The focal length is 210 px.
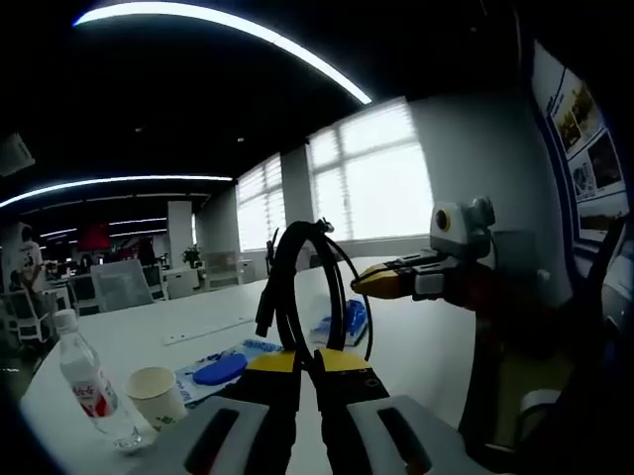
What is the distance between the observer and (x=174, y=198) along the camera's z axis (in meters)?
5.046

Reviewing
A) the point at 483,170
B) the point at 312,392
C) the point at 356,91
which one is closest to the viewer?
the point at 312,392

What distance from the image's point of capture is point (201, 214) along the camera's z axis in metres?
5.975

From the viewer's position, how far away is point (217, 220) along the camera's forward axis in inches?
215.16

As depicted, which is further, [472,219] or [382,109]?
[382,109]

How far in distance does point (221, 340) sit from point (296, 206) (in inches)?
121.35

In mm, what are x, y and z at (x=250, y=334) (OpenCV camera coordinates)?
(-158, 209, 482)

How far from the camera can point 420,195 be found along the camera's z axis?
2065 mm

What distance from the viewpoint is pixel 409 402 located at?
0.051 meters

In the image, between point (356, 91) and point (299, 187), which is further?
point (299, 187)

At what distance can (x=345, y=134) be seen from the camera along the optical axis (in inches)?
104.81

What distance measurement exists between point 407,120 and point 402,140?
0.947 ft

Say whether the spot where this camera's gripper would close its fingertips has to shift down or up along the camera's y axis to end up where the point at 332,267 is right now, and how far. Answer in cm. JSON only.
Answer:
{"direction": "up", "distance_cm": 4.0}

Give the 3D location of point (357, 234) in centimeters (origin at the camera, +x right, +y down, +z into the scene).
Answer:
(58.2, -23.5, 272.7)

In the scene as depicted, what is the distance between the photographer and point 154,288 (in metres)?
2.138

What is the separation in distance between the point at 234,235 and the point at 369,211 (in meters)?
3.584

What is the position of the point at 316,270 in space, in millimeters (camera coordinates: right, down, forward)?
(24, 130, 1446)

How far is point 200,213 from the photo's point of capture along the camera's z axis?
19.584 feet

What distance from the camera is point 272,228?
154.30 inches

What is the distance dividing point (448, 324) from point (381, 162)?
241.0cm

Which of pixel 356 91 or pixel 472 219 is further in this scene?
pixel 356 91

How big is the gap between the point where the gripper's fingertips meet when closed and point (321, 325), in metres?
0.314

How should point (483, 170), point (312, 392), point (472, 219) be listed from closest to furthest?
point (472, 219)
point (312, 392)
point (483, 170)

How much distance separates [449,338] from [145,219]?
7020mm

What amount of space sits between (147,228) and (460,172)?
23.656ft

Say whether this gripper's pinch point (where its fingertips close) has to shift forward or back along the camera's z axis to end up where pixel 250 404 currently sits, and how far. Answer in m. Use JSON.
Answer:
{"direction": "back", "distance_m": 0.071}

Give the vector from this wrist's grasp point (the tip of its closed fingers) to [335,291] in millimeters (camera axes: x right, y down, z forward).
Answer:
(16, -26, 3)
